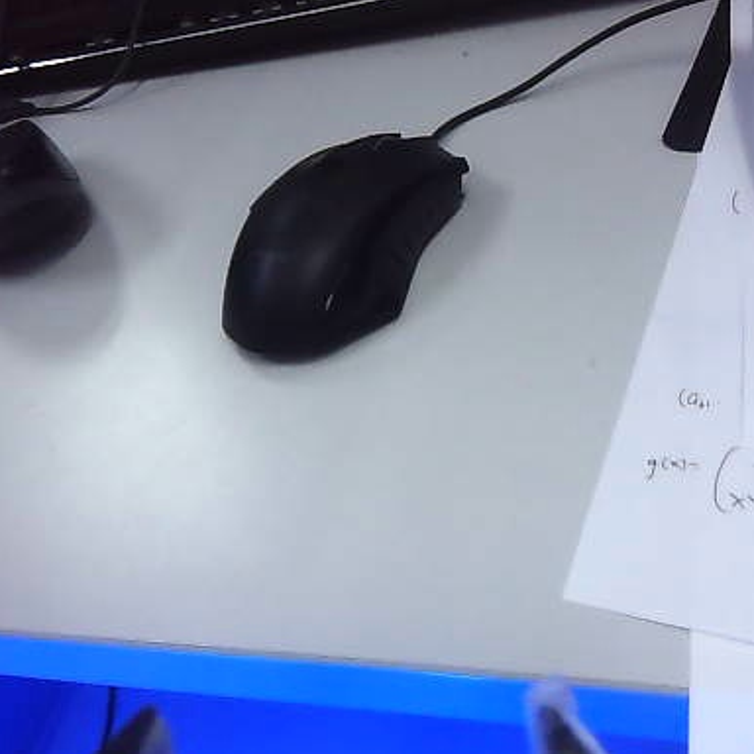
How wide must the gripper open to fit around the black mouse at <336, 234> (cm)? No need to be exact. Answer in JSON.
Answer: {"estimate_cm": 6}
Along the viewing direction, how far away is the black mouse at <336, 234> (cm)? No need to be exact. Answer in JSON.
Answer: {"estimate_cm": 30}
